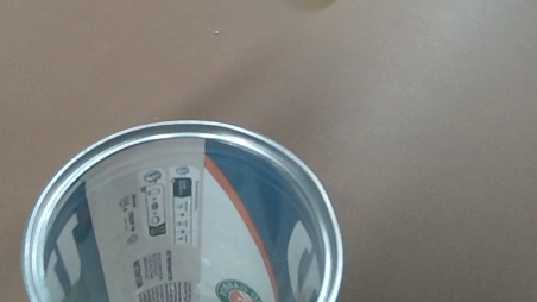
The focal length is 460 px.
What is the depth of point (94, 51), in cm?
48.7
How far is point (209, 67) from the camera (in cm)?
49.2
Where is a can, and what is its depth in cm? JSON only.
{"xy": [183, 249], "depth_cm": 16.6}
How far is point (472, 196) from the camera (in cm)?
40.8
